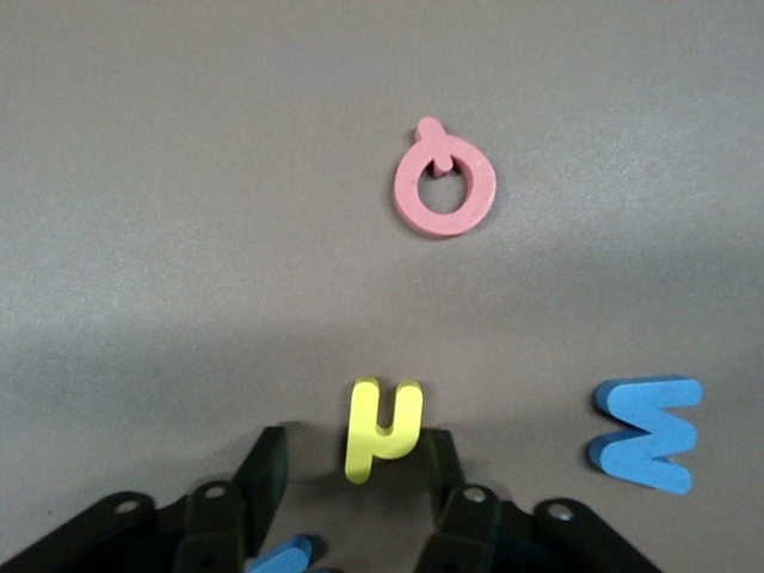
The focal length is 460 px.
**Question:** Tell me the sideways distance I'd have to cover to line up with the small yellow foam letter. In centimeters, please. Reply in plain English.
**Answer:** Estimate: 0.5 cm to the right.

